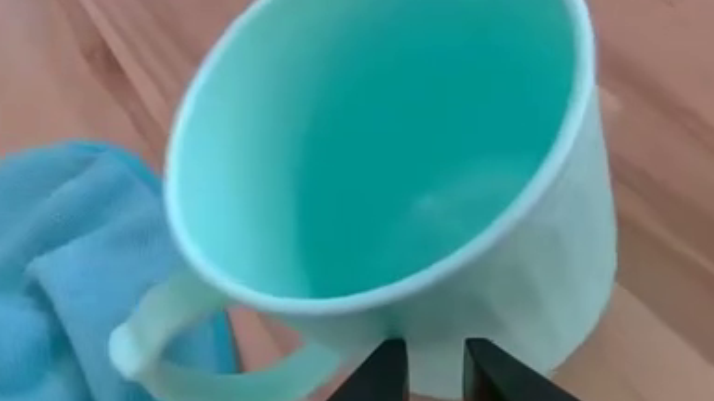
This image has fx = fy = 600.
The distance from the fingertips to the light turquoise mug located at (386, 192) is 7.4 centimeters.
